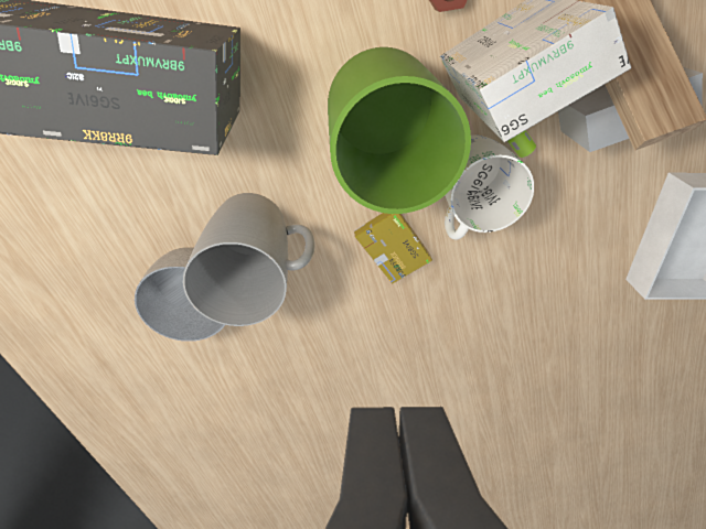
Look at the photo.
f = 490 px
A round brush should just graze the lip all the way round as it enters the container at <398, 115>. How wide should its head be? about 10.3 centimeters
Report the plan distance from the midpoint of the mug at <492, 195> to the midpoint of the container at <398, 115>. about 12.1 centimeters
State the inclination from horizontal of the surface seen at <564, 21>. about 90 degrees
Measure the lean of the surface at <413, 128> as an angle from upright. about 90 degrees
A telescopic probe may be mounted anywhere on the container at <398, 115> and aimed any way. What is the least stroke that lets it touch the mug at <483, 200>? about 2.4 centimeters
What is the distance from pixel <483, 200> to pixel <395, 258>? about 12.1 centimeters
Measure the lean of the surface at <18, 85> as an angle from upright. about 90 degrees
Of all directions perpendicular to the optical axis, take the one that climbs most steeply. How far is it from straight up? about 58 degrees
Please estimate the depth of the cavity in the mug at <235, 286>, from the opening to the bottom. about 12.1 centimeters
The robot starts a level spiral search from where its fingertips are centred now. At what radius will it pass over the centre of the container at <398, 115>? about 6.8 centimeters
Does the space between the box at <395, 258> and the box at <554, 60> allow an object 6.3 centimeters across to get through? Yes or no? yes
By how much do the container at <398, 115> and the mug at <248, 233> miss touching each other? about 8.5 centimeters
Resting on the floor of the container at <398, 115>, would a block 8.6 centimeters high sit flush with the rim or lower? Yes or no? yes
